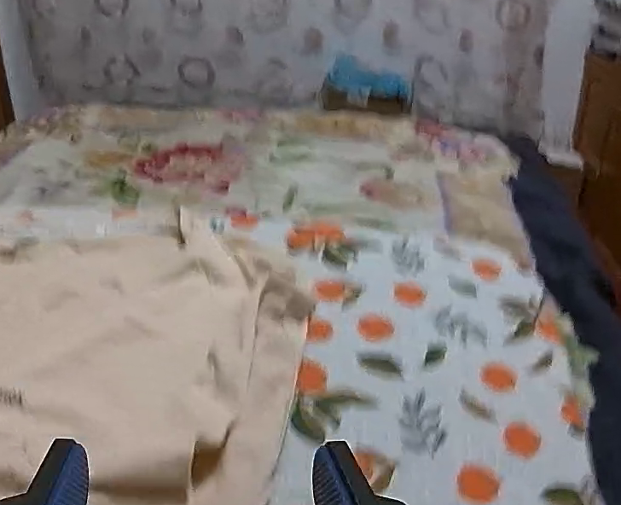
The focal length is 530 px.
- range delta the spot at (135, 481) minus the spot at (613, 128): -1.44 meters
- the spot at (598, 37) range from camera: 1.75 meters
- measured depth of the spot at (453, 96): 1.99 meters
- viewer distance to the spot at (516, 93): 1.94 meters
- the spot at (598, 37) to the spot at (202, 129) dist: 1.60 meters
